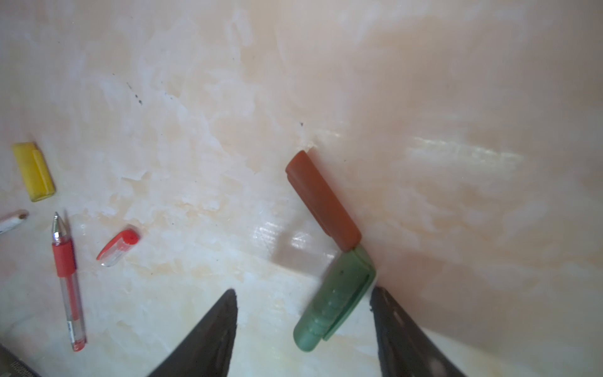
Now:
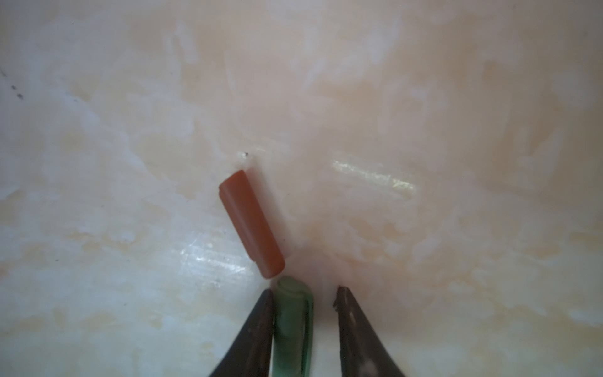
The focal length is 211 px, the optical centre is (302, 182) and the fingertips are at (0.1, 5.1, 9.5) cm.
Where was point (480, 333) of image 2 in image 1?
out of view
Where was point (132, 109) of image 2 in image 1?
[208, 97]
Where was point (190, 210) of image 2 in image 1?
[257, 182]
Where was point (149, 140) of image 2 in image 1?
[223, 122]
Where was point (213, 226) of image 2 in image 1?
[277, 196]
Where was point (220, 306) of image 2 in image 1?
[288, 267]
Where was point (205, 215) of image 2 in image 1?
[270, 186]
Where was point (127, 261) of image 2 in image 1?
[216, 225]
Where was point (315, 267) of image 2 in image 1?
[377, 236]
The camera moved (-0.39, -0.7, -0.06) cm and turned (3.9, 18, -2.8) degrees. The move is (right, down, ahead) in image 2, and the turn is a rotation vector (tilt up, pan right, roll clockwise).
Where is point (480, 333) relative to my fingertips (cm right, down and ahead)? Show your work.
Match in image 1: out of view, so can't triangulate
Estimated depth ≈ 9.9 cm
Right of the camera ≈ 8.3 cm
Down from the camera ≈ 6.7 cm
Offset = (right, down, depth) - fingertips = (8.3, 6.7, 9.9) - (0.1, 5.1, 9.5) = (8.2, 1.6, 0.4) cm
If I closed now, would that point be between the fingertips? no
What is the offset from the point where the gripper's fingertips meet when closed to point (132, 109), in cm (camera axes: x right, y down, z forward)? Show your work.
Match in image 1: (208, 97)
Lens distortion: small
Corrected for the turn = (208, 97) rotated by (-3.9, -18, 2.8) degrees = (122, 90)
Parallax in y = 90 - 109 = -19 px
Pixels from centre = 90 - 182 = -92 px
Depth = (focal length × move down - pixels from centre × move ahead) / parallax = (211 × (-0.7) - (-92) × (-0.06)) / (-19) = (-147.7 - 5.52) / (-19) = -153.22 / (-19) = 8.1 cm
Right of the camera ≈ -6.6 cm
Down from the camera ≈ -2.6 cm
Offset = (right, down, depth) - fingertips = (-6.6, -2.6, 8.1) - (0.1, 5.1, 9.5) = (-6.7, -7.7, -1.4) cm
If I closed now, would that point be between the fingertips? no
